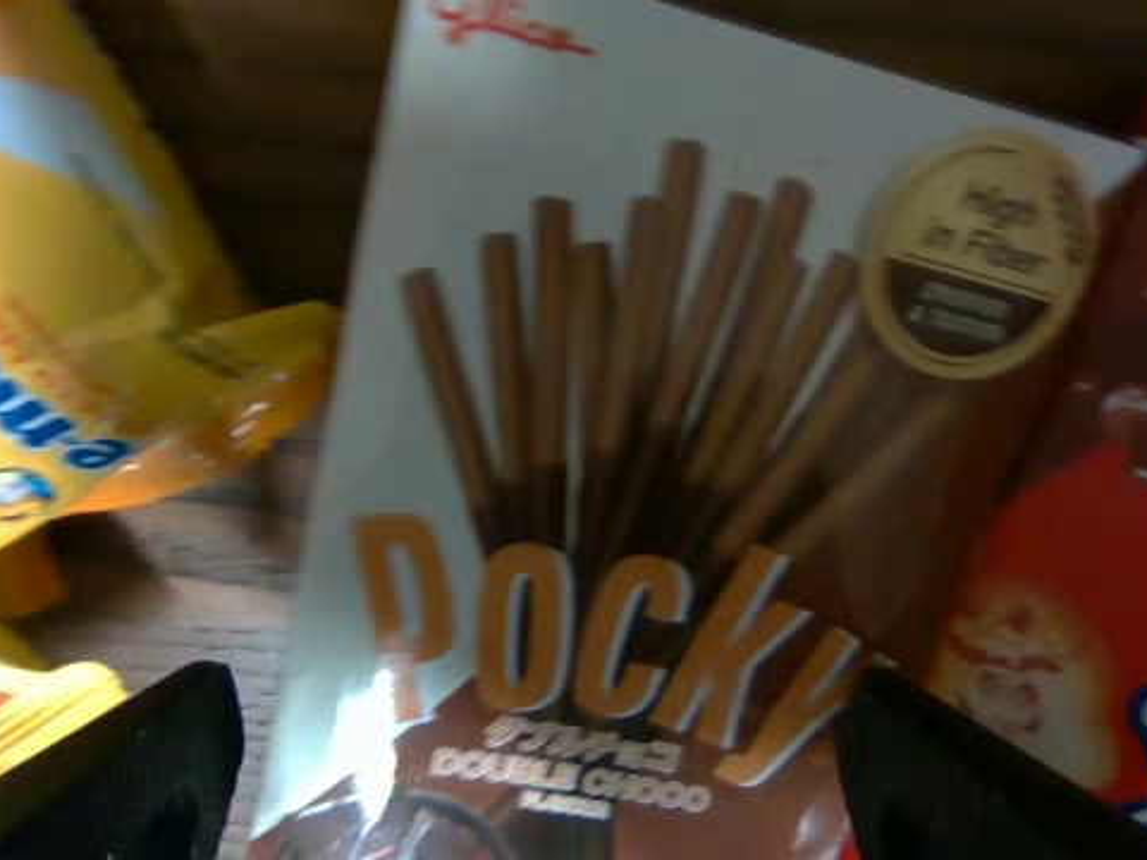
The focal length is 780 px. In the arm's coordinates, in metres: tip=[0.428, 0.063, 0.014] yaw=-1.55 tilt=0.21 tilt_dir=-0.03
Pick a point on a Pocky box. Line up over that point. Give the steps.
Pocky box: pixel (727, 249)
Where the gripper would land: (525, 705)
Gap right in the picture ≈ 0.019 m
Gap up in the picture ≈ 0.055 m
Picture right, in the arm's axes = (cos(yaw), sin(yaw)) = (cos(-1.55), sin(-1.55)) = (0.021, -1.000)
Picture up, in the arm's axes = (-sin(yaw), cos(yaw)) = (1.000, 0.021)
Move = gap right × picture right + gap up × picture up = 0.019 × (0.021, -1.000) + 0.055 × (1.000, 0.021) = (0.055, -0.018) m
Goal = tip + move = (0.428, 0.063) + (0.055, -0.018) = (0.483, 0.045) m
Distance to move = √(0.055² + (-0.018)²) = 0.058 m
Already lined up (within 0.02 m)? 0.058 ≥ 0.02, so no
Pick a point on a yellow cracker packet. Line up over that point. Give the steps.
Yellow cracker packet: pixel (32, 369)
Where the gripper would land: (525, 705)
Gap right in the picture ≈ -0.053 m
Gap up in the picture ≈ 0.042 m
Picture right, in the arm's axes = (cos(yaw), sin(yaw)) = (cos(-1.55), sin(-1.55)) = (0.021, -1.000)
Picture up, in the arm's axes = (-sin(yaw), cos(yaw)) = (1.000, 0.021)
Move = gap right × picture right + gap up × picture up = -0.053 × (0.021, -1.000) + 0.042 × (1.000, 0.021) = (0.041, 0.054) m
Goal = tip + move = (0.428, 0.063) + (0.041, 0.054) = (0.469, 0.117) m
Distance to move = √(0.041² + 0.054²) = 0.068 m
Already lined up (within 0.02 m)? 0.068 ≥ 0.02, so no
